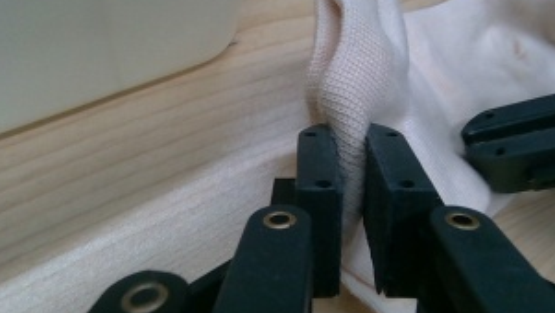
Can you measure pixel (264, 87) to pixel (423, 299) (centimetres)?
10.5 centimetres
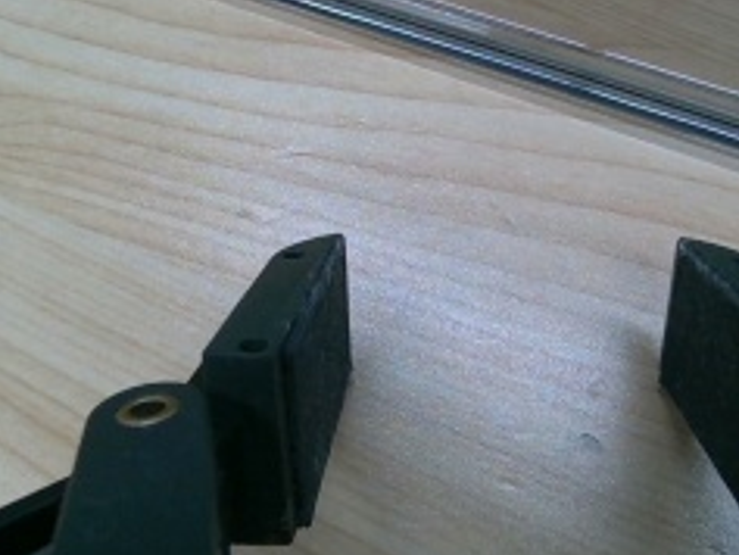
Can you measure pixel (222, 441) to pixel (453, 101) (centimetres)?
9.1 centimetres
